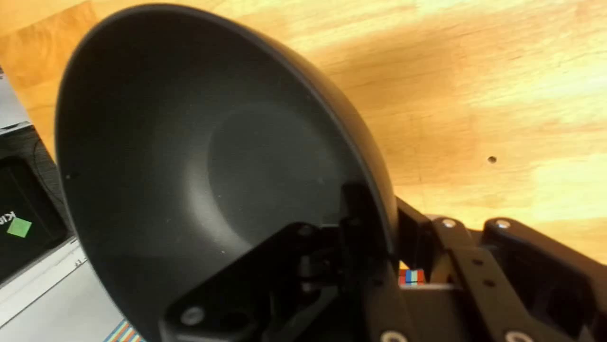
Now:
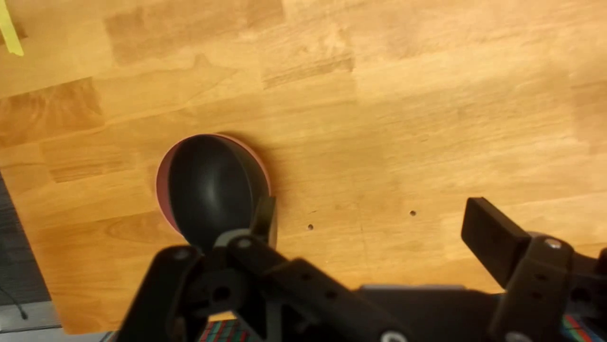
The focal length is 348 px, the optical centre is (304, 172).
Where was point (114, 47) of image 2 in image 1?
out of view
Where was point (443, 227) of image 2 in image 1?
[533, 178]
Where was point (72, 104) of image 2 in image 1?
[77, 35]
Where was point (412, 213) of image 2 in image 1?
[491, 159]
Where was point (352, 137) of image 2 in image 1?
[409, 58]
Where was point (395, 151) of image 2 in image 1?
[471, 75]
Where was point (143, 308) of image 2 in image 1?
on the gripper
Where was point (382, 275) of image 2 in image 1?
hidden
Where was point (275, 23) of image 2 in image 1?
out of view
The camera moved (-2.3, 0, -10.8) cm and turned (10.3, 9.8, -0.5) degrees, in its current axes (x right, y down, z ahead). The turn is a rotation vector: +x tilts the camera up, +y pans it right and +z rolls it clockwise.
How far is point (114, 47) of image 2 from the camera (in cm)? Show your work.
In image 1: out of view, so can't triangulate
Depth by eye ≈ 52.9 cm
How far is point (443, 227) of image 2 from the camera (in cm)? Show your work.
In image 1: (533, 178)
Lens distortion: small
With the camera's turn undone = (533, 178) rotated by (-10.3, -9.8, 0.5) degrees = (459, 240)
Disparity in x = 459 - 443 = 16 px
Pixels from centre = 459 - 304 = 155 px
Depth = (focal length · move right - pixels from centre · move ahead) / disparity = (348 · (-2.3) - 155 · (-10.8)) / 16 = (-800.4 - (-1674)) / 16 = 873.6 / 16 = 54.6 cm
